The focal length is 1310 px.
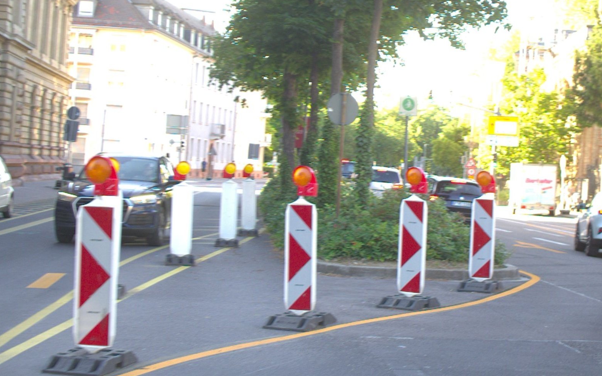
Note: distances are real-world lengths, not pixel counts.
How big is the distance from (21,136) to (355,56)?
23.6 metres

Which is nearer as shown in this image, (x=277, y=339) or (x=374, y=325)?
(x=277, y=339)

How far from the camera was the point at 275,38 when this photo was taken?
32243 mm

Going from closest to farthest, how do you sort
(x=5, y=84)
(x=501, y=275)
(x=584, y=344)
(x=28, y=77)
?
(x=584, y=344), (x=501, y=275), (x=5, y=84), (x=28, y=77)

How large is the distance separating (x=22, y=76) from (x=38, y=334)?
40353 mm

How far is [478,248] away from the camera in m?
20.5

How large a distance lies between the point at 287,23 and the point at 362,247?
1315cm

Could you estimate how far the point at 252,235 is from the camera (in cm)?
2712

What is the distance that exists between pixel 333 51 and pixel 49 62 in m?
33.2

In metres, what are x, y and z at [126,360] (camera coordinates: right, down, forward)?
(-1.25, 1.23, 9.43)

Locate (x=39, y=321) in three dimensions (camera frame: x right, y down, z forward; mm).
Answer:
(-2388, 1208, 11989)

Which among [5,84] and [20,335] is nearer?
[20,335]

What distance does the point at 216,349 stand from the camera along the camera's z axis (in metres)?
10.6

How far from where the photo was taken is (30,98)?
172 ft

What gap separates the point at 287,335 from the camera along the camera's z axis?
12.0 meters

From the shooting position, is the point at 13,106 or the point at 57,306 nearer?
the point at 57,306

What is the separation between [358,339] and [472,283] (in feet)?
16.4

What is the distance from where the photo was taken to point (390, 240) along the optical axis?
19.5 metres

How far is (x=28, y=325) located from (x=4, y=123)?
38.0 meters

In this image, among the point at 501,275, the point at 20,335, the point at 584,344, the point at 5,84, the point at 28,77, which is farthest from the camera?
the point at 28,77

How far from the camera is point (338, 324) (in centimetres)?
1259

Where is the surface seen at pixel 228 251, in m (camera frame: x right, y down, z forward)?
(-1.21, 1.06, 22.07)

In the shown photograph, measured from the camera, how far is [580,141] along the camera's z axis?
74236 mm
